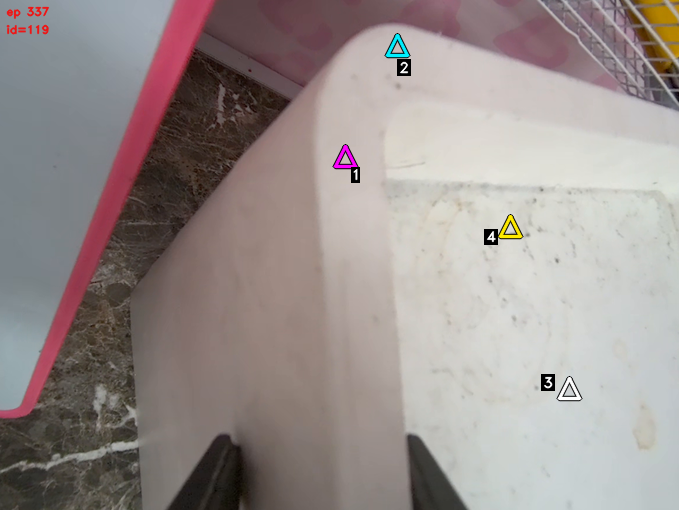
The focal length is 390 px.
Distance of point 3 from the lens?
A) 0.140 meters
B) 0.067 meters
A
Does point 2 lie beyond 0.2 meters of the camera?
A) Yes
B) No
B
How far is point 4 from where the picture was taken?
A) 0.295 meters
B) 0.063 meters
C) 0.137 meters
C
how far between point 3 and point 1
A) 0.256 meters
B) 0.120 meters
B
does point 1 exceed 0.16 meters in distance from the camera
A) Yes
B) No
B
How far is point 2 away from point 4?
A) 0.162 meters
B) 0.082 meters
B
